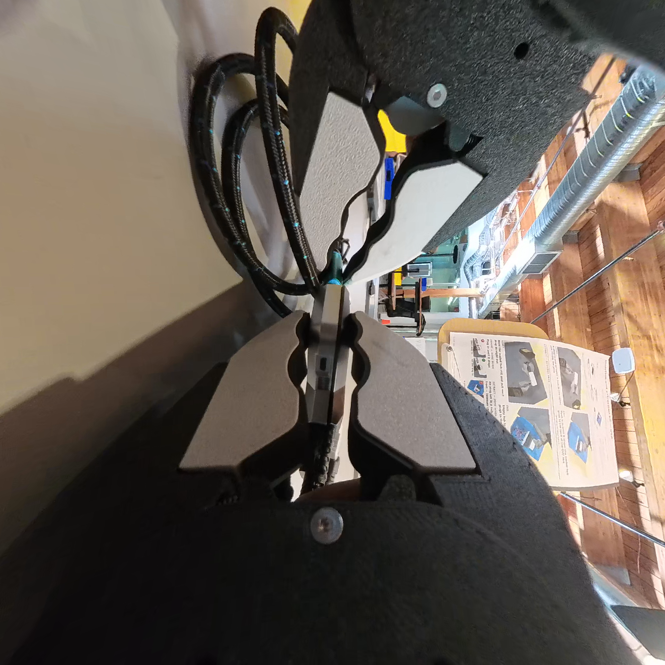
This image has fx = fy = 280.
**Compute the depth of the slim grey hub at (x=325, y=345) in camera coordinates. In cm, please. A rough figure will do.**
12

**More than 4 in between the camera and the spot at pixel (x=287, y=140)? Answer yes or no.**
yes

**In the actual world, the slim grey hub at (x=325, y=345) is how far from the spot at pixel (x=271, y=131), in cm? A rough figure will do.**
8

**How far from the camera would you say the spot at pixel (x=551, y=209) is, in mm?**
3463

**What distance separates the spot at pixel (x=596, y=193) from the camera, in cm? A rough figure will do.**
294

